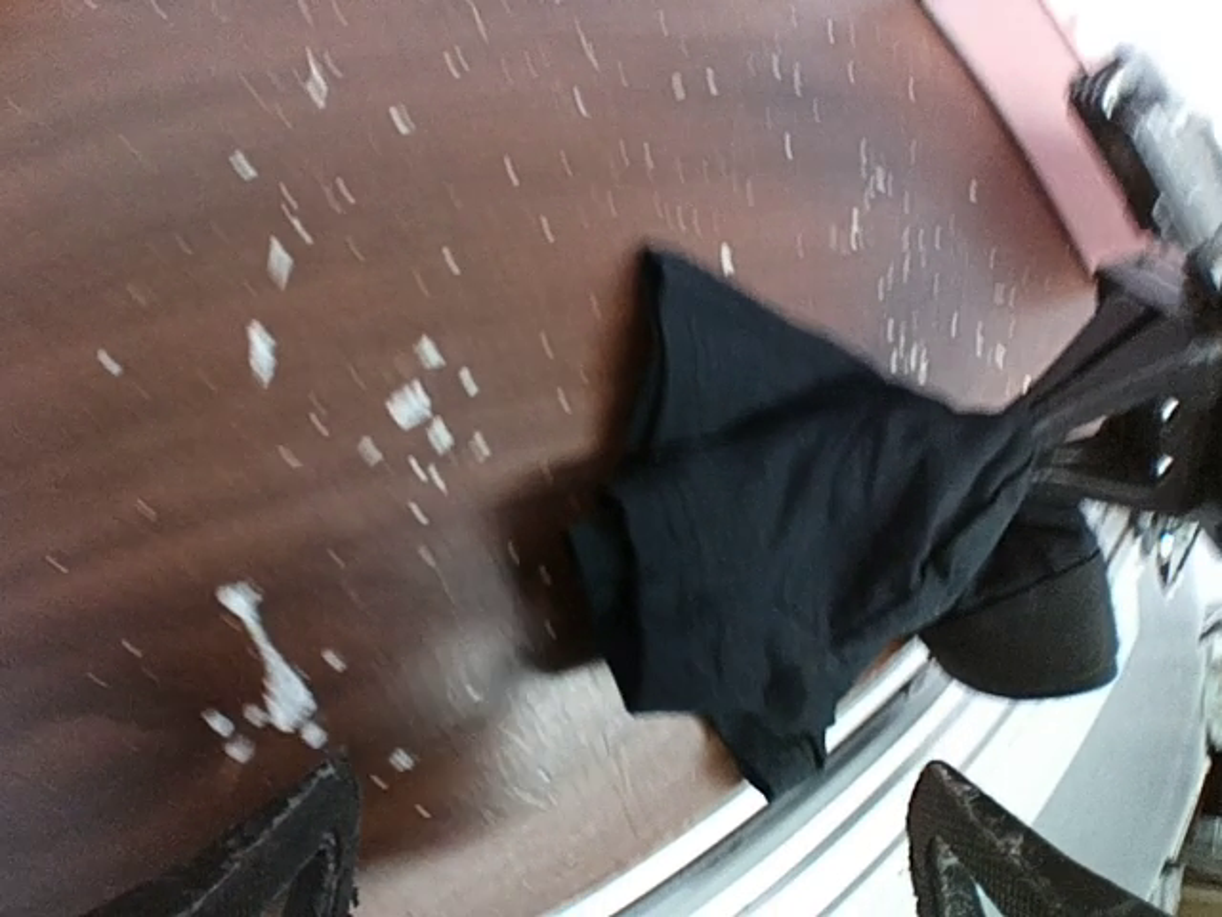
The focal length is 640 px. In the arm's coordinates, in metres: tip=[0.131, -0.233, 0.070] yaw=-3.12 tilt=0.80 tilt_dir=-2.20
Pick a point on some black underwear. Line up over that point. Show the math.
Black underwear: at (802, 516)
Going straight down, the gripper lands at: (505, 731)
Offset right in the image ~ 0.068 m
Offset up in the image ~ 0.054 m
Image right, in the arm's axes = (cos(yaw), sin(yaw)) = (cos(-3.12), sin(-3.12)) = (-1.000, -0.022)
Image up, in the arm's axes = (-sin(yaw), cos(yaw)) = (0.022, -1.000)
Move = offset right * image right + offset up * image up = 0.068 * (-1.000, -0.022) + 0.054 * (0.022, -1.000) = (-0.067, -0.055) m
Goal = tip + move = (0.131, -0.233) + (-0.067, -0.055) = (0.064, -0.288) m
Length of the move = sqrt((-0.067)**2 + (-0.055)**2) = 0.087 m
Lined up before the move (within 0.02 m)? 0.087 >= 0.02, so no
